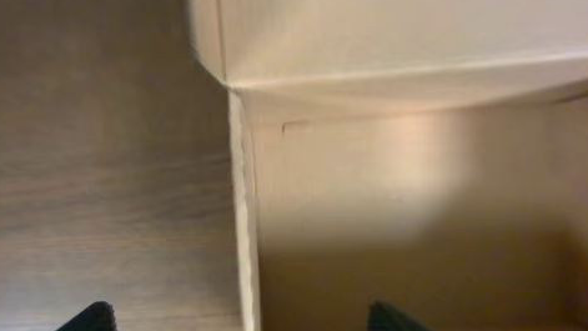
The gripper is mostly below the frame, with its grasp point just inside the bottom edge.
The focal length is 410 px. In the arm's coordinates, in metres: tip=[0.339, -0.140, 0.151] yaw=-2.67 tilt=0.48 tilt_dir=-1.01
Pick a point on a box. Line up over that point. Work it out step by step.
Box: at (430, 76)
Spot straight below the gripper: (257, 238)
Gap right in the image ≈ 0.069 m
Gap up in the image ≈ 0.075 m
Image right, in the arm's axes = (cos(yaw), sin(yaw)) = (cos(-2.67), sin(-2.67)) = (-0.891, -0.454)
Image up, in the arm's axes = (-sin(yaw), cos(yaw)) = (0.454, -0.891)
Move = gap right × image right + gap up × image up = 0.069 × (-0.891, -0.454) + 0.075 × (0.454, -0.891) = (-0.027, -0.098) m
Target = tip + move = (0.339, -0.140) + (-0.027, -0.098) = (0.312, -0.238) m
Distance to move = √((-0.027)² + (-0.098)²) = 0.102 m
Lined up before the move (within 0.02 m)? 0.102 ≥ 0.02, so no
